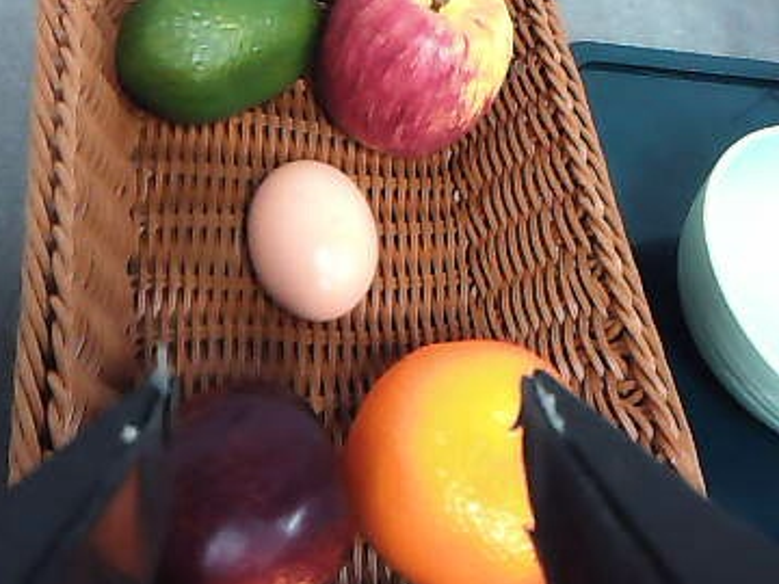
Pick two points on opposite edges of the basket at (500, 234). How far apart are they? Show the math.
Actual size ~ 19.9 cm
Edges: (31, 163), (605, 169)
Size in pixels = sqrt((605 - 31)**2 + (169 - 163)**2) = 574 px
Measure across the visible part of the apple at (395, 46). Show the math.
Actual size ~ 6.8 cm
Edges: (329, 13), (493, 95)
Size in pixels = sqrt((493 - 329)**2 + (95 - 13)**2) = 183 px
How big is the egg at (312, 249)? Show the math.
Actual size ~ 5.6 cm
Edges: (312, 161), (312, 319)
Size in pixels = 319 - 161 = 158 px
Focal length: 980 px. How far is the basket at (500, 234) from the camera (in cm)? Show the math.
Distance = focal length * actual size / size in pixels = 980 * 19.9 / 574 = 34.0 cm
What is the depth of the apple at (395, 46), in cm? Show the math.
Distance = focal length * actual size / size in pixels = 980 * 6.8 / 183 = 36.4 cm
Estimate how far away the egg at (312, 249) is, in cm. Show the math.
Distance = focal length * actual size / size in pixels = 980 * 5.6 / 158 = 34.7 cm
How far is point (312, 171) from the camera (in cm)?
34.1
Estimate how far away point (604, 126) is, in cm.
45.8
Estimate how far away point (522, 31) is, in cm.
39.5
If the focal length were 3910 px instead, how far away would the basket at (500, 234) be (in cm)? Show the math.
Distance = focal length * actual size / size in pixels = 3910 * 19.9 / 574 = 135.6 cm
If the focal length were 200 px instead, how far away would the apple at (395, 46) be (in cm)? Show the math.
Distance = focal length * actual size / size in pixels = 200 * 6.8 / 183 = 7.4 cm
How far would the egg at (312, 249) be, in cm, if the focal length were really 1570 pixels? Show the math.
Distance = focal length * actual size / size in pixels = 1570 * 5.6 / 158 = 55.6 cm
